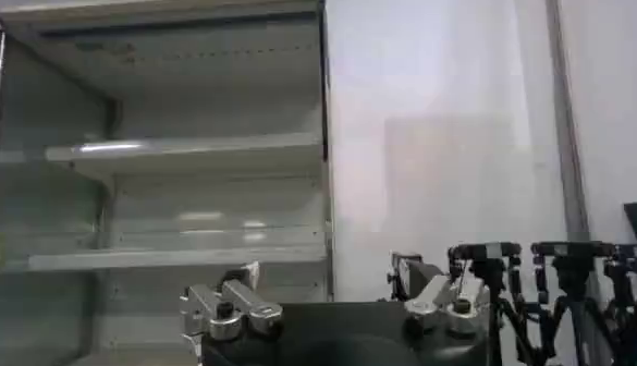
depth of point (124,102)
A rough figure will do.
160 cm

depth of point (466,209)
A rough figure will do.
159 cm

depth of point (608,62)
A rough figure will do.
168 cm

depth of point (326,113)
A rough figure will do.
97 cm

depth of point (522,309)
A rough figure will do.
114 cm

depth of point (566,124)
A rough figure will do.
163 cm

